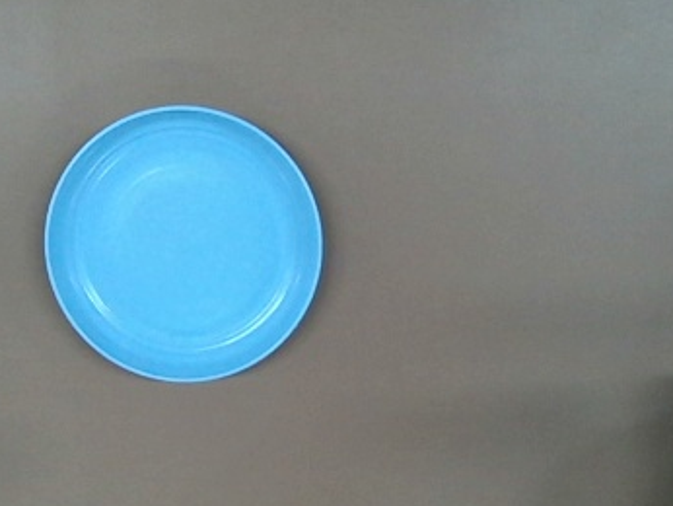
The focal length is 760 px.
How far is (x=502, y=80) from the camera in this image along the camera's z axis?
56.8 centimetres

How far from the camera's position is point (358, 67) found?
1.821ft

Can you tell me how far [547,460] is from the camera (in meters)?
0.61

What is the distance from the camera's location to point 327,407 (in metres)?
0.59

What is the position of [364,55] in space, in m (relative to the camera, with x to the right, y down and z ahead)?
(0.018, -0.140, 0.554)

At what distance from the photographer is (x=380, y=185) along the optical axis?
1.866 ft

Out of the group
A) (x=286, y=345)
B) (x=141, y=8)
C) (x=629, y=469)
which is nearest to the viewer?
(x=141, y=8)

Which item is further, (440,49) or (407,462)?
(407,462)

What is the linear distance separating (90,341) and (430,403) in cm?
26.7

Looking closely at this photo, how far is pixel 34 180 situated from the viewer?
53.8 centimetres

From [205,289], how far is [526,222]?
244 mm

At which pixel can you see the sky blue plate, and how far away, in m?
(183,242), 0.550 m

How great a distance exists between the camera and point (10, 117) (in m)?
0.53

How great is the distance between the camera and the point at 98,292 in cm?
54.6

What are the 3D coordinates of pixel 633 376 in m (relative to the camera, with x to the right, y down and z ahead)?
(0.227, 0.097, 0.612)

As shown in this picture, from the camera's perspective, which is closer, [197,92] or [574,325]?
[197,92]

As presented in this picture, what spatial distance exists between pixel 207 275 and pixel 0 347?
0.17m

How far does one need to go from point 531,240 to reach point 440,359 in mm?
112
